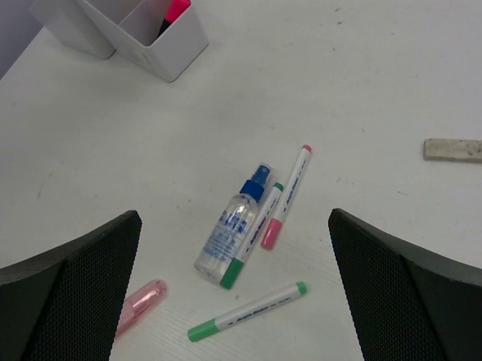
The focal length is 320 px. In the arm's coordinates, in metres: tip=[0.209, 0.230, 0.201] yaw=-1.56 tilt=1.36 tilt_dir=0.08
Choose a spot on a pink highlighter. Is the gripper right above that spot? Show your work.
Pink highlighter: at (150, 295)
Going straight down, the gripper lands at: (291, 277)
Error right in the picture ≈ -0.146 m
Error up in the picture ≈ -0.013 m
Picture right, in the arm's axes = (cos(yaw), sin(yaw)) = (cos(-1.56), sin(-1.56)) = (0.011, -1.000)
Picture up, in the arm's axes = (-sin(yaw), cos(yaw)) = (1.000, 0.011)
Move = error right × picture right + error up × picture up = -0.146 × (0.011, -1.000) + (-0.013) × (1.000, 0.011) = (-0.015, 0.146) m
Target = tip + move = (0.209, 0.230) + (-0.015, 0.146) = (0.194, 0.376) m
Length of the move = √((-0.015)² + 0.146²) = 0.147 m
Lined up (within 0.02 m)? 0.147 ≥ 0.02, so no
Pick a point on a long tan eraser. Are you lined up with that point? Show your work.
Long tan eraser: at (466, 151)
Going straight down, the gripper lands at: (291, 277)
Error right in the picture ≈ 0.178 m
Error up in the picture ≈ 0.109 m
Picture right, in the arm's axes = (cos(yaw), sin(yaw)) = (cos(-1.56), sin(-1.56)) = (0.011, -1.000)
Picture up, in the arm's axes = (-sin(yaw), cos(yaw)) = (1.000, 0.011)
Move = error right × picture right + error up × picture up = 0.178 × (0.011, -1.000) + 0.109 × (1.000, 0.011) = (0.111, -0.177) m
Target = tip + move = (0.209, 0.230) + (0.111, -0.177) = (0.320, 0.053) m
Length of the move = √(0.111² + (-0.177)²) = 0.209 m
Lined up (within 0.02 m)? 0.209 ≥ 0.02, so no
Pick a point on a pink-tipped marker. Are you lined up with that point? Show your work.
Pink-tipped marker: at (275, 225)
Going straight down, the gripper lands at: (291, 277)
Error right in the picture ≈ -0.011 m
Error up in the picture ≈ 0.051 m
Picture right, in the arm's axes = (cos(yaw), sin(yaw)) = (cos(-1.56), sin(-1.56)) = (0.011, -1.000)
Picture up, in the arm's axes = (-sin(yaw), cos(yaw)) = (1.000, 0.011)
Move = error right × picture right + error up × picture up = -0.011 × (0.011, -1.000) + 0.051 × (1.000, 0.011) = (0.051, 0.012) m
Target = tip + move = (0.209, 0.230) + (0.051, 0.012) = (0.260, 0.242) m
Length of the move = √(0.051² + 0.012²) = 0.052 m
Lined up (within 0.02 m)? 0.052 ≥ 0.02, so no
